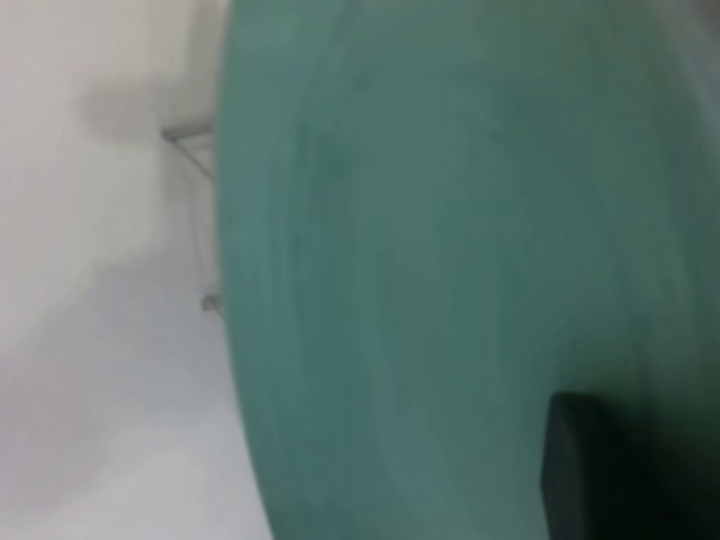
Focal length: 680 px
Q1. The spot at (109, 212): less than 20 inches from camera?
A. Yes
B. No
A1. A

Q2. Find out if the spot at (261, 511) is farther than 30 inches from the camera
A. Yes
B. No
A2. B

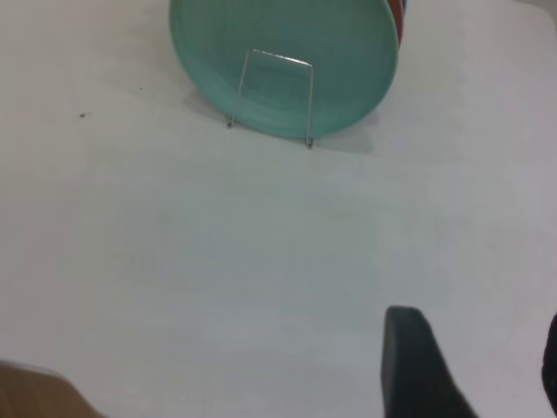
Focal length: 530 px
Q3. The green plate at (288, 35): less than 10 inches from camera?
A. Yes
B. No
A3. B

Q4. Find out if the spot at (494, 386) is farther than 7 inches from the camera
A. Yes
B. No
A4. A

